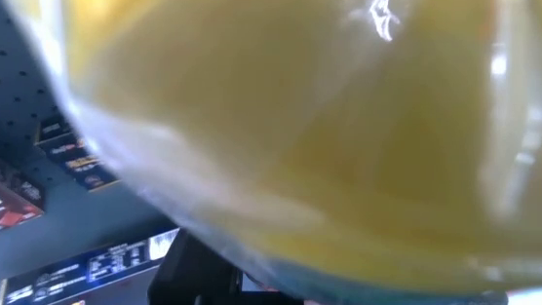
The real-world distance between pixel (45,77) and pixel (21,267) is approximately twenty-two centimetres.
The depth of pixel (23,178) is forty centimetres.
From where the picture was taken, pixel (12,53) is about thirty-one centimetres away.
The Euclidean distance from pixel (0,253) to pixel (5,209) measures five centimetres.
The direct distance between pixel (12,53) and pixel (23,178) works out to sixteen centimetres.
The z-distance from the camera to pixel (45,77) is thirty-four centimetres.
